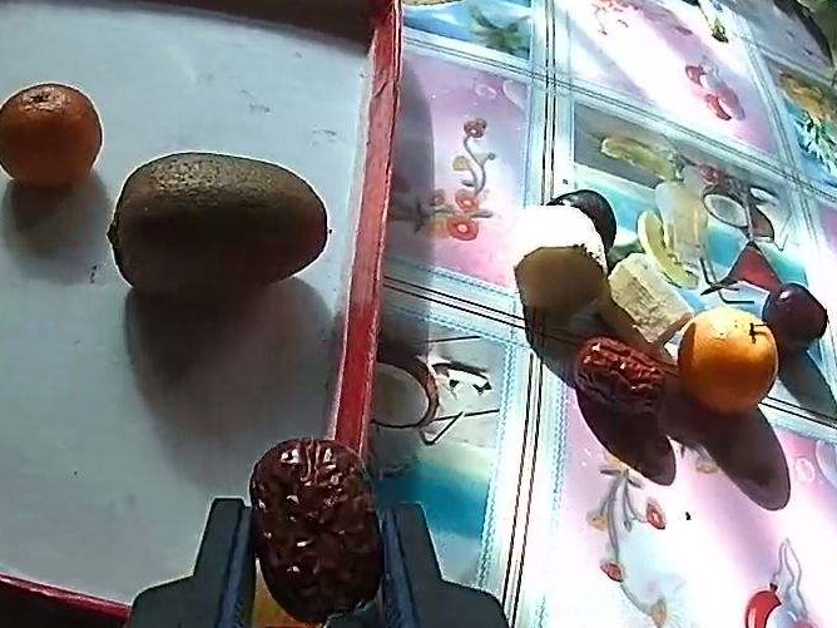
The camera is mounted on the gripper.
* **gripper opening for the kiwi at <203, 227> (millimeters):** 39
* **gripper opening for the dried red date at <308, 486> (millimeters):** 19
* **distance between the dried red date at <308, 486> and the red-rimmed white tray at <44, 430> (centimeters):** 10.9
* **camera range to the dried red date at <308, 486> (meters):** 0.116
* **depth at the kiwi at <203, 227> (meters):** 0.200
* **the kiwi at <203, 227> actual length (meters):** 0.061
